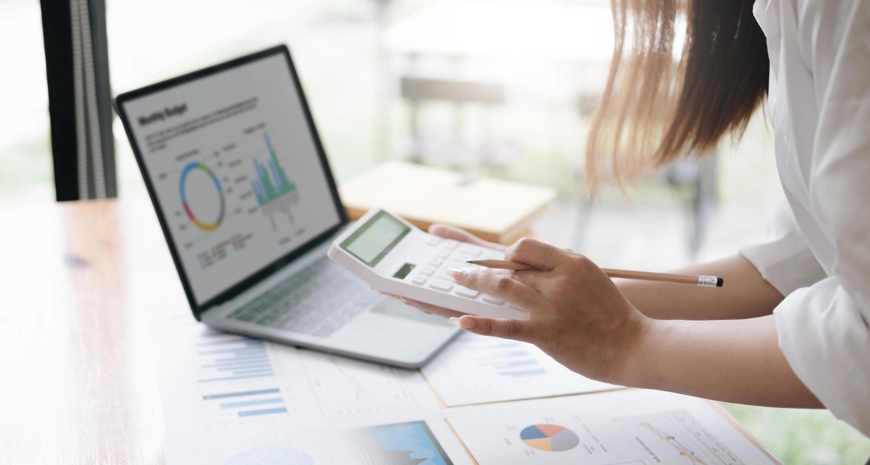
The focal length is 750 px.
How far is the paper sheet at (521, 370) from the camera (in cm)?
83.6
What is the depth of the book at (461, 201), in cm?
127.8
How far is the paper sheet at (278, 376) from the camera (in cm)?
78.2
